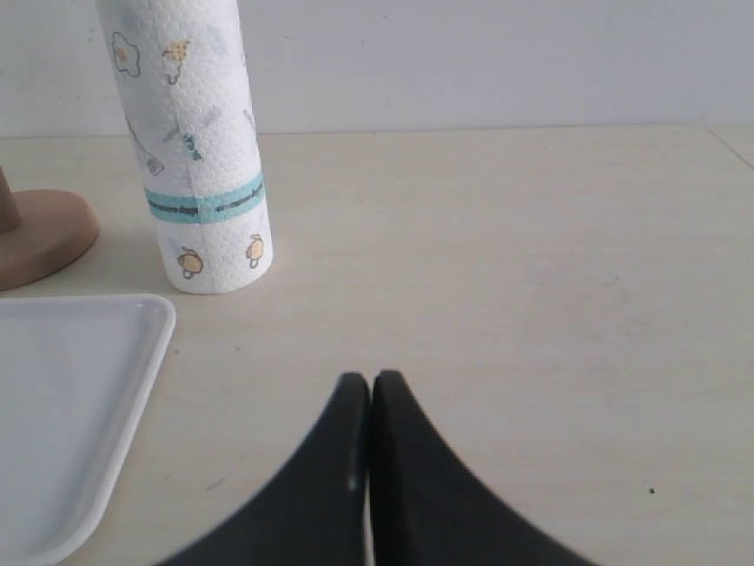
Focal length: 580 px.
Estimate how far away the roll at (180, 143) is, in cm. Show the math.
True size ~ 7.6 cm
Edges: (135, 150), (255, 132)
Apparent size = sqrt((255 - 135)**2 + (150 - 132)**2) = 121 px
Depth = focal length * true size / apparent size = 580 * 7.6 / 121 = 36.4 cm
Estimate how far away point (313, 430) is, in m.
0.091
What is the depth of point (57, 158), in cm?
62.4
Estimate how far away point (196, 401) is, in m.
0.348
